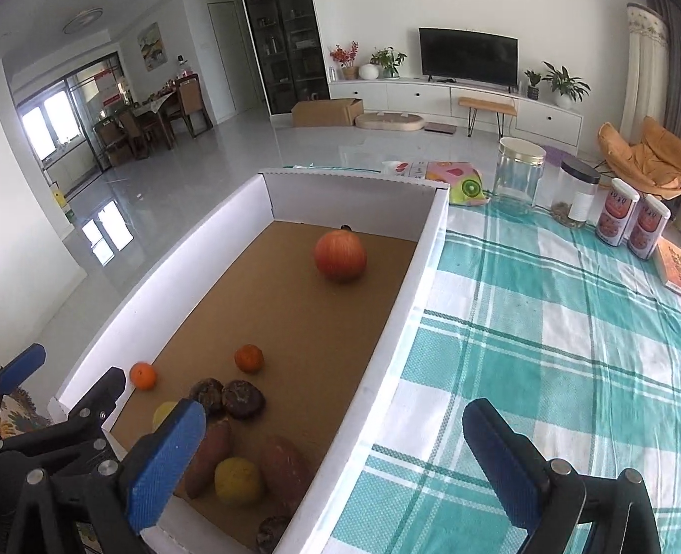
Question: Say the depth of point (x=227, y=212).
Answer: The camera is 0.430m from point (x=227, y=212).

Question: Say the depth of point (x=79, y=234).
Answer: The camera is 2.172m from point (x=79, y=234).

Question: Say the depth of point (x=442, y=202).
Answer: The camera is 0.356m from point (x=442, y=202).

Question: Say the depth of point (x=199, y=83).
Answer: The camera is 3.189m from point (x=199, y=83).

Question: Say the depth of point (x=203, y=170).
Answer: The camera is 2.445m from point (x=203, y=170).

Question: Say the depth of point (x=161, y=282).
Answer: The camera is 0.340m from point (x=161, y=282).

